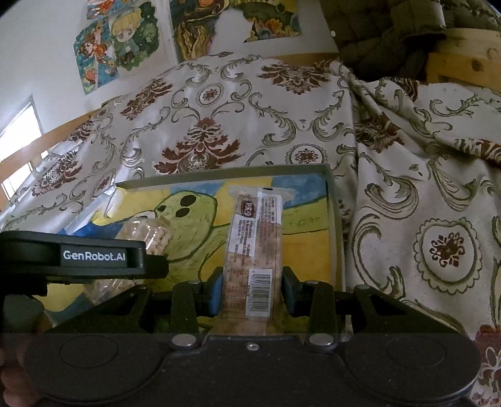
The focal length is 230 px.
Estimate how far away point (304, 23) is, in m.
0.71
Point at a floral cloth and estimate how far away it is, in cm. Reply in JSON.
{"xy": [381, 149], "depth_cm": 28.8}
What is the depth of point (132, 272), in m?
0.11
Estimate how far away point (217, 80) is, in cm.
50.2
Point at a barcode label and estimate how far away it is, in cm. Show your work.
Position in the image: (258, 304)
Opposite edges: (247, 291), (271, 293)
Size in the image = √((271 − 247)² + (293 − 291)²) = 24 px
Physical size ≈ 1.3 cm
Depth = focal length × physical size / size in the image = 230 × 1.3 / 24 = 12.5 cm
